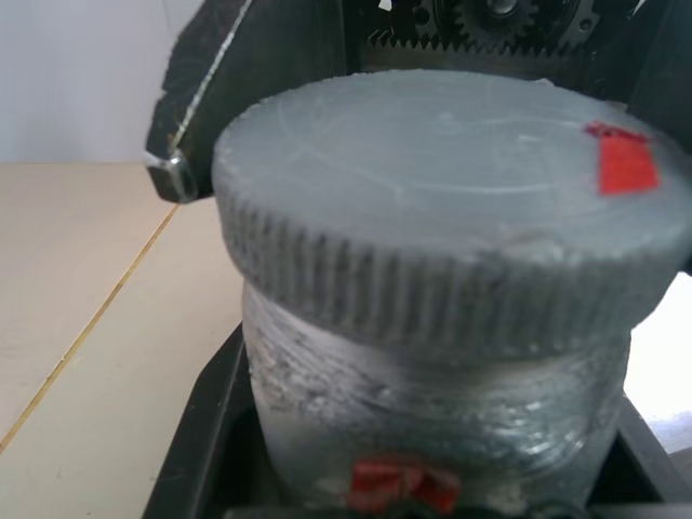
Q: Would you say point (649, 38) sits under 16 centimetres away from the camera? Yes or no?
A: yes
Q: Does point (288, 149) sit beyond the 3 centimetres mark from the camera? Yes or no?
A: yes
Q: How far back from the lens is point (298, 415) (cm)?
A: 5.7 centimetres from the camera.
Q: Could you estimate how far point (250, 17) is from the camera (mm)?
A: Point (250, 17) sits about 59 millimetres away.
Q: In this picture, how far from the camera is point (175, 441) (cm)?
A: Close to 5.9 centimetres.
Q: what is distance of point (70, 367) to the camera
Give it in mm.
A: Its depth is about 295 millimetres.
